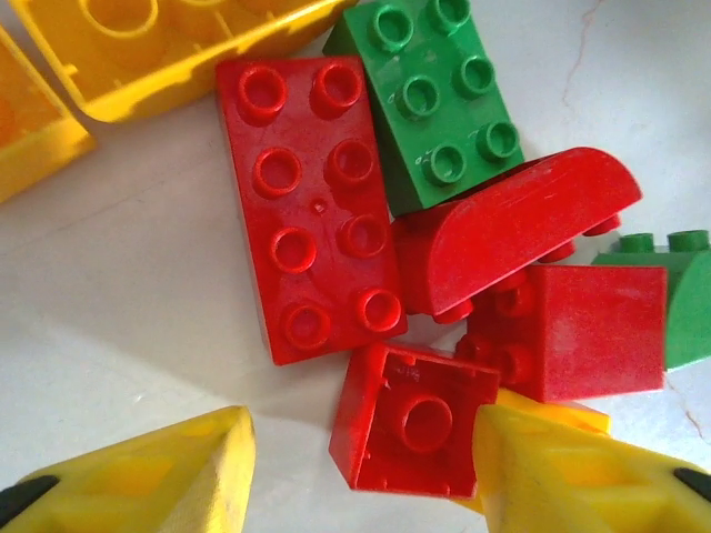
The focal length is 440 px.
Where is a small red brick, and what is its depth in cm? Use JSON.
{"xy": [411, 428], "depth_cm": 10.0}
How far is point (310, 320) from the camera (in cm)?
9.1
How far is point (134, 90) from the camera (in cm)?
8.1
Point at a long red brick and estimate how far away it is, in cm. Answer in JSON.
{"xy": [307, 204], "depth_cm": 9.1}
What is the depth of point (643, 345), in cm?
10.7
